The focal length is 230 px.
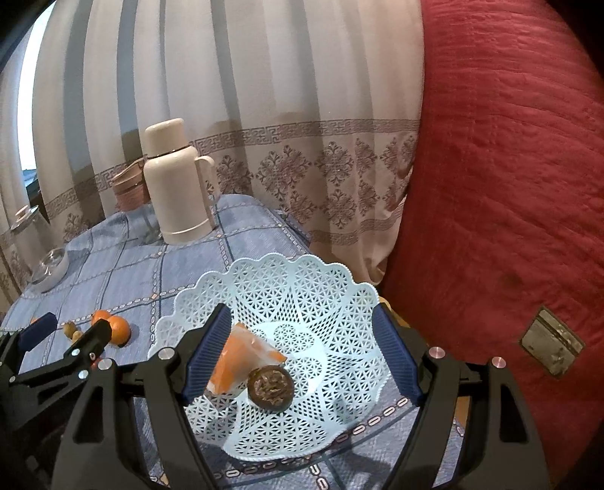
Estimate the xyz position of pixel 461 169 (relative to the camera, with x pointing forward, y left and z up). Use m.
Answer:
(0.677, -0.607, 0.289)

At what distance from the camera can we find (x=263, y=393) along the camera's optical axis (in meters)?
0.161

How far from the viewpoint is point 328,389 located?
177 millimetres

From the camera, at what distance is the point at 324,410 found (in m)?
0.152

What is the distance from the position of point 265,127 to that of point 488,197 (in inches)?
29.93

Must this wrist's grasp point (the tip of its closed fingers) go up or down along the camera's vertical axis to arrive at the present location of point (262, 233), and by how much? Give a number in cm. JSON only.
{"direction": "up", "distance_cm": 6.1}

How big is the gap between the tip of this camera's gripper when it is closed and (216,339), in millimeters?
52

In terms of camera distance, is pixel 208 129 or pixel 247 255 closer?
pixel 247 255

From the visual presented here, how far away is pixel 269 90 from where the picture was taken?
513 millimetres

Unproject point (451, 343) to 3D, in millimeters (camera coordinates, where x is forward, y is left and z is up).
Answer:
(766, -647, -412)

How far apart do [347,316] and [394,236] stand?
862 millimetres

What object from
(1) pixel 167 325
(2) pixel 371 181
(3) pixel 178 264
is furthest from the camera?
(2) pixel 371 181

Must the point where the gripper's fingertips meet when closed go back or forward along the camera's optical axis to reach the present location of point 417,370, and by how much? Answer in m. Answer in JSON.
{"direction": "back", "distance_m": 0.065}

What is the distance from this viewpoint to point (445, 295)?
0.806 metres

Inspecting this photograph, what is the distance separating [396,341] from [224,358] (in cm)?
13.6

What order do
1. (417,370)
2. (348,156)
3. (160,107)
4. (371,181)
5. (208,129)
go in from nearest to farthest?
(417,370) → (160,107) → (208,129) → (348,156) → (371,181)

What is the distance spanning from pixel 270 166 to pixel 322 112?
0.799 ft

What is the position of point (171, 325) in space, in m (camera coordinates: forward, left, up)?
(0.200, 0.130, -0.080)

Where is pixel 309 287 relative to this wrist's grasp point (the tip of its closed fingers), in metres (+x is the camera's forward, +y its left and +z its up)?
(0.134, -0.010, -0.010)

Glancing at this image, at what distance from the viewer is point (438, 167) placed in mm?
780

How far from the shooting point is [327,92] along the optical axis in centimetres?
60.7

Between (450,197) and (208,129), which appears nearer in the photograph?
(208,129)

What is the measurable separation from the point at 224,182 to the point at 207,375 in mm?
668

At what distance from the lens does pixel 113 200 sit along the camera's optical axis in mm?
462

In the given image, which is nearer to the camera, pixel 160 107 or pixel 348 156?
pixel 160 107

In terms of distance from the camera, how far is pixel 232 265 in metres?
0.264

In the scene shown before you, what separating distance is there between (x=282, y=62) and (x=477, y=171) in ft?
2.440
